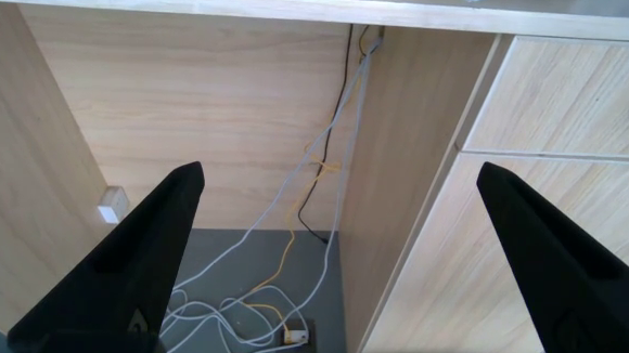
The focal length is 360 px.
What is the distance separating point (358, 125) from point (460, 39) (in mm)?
570

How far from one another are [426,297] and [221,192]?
0.767 metres

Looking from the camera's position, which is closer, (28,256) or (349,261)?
(28,256)

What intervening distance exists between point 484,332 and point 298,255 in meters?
0.659

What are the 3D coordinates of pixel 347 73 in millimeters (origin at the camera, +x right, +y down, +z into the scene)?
(84, -247, 882)

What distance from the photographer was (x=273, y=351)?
1054 mm

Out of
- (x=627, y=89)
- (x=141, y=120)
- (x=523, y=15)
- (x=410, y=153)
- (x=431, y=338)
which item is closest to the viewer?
(x=523, y=15)

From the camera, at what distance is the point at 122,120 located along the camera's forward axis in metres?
0.989

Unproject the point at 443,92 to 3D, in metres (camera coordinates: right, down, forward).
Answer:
(0.150, -0.096, 0.420)

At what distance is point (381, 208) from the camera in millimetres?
682

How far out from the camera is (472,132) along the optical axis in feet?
1.186

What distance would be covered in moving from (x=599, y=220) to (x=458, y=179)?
219 mm

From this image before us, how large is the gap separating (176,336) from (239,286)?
0.230 metres

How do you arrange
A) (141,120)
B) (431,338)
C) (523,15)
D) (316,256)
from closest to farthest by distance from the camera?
(523,15) < (431,338) < (141,120) < (316,256)

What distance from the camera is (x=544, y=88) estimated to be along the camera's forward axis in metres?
0.324

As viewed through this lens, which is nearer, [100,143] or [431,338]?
[431,338]

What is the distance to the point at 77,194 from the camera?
0.990 metres

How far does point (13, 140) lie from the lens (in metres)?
0.779

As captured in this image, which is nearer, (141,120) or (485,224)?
(485,224)

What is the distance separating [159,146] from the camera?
41.49 inches

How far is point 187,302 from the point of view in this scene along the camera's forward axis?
3.733 ft

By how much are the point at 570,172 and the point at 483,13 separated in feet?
0.755

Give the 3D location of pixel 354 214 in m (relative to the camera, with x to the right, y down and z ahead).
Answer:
(0.111, 0.106, 0.974)
